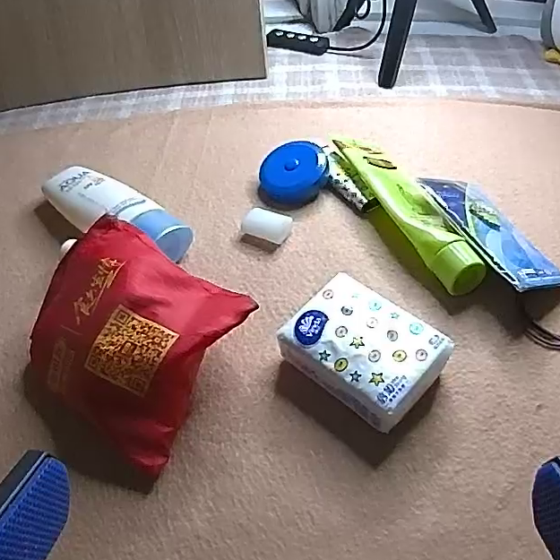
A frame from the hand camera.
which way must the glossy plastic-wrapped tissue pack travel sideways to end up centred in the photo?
left
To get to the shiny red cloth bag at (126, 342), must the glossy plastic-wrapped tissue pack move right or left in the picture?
left
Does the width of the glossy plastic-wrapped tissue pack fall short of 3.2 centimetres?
no
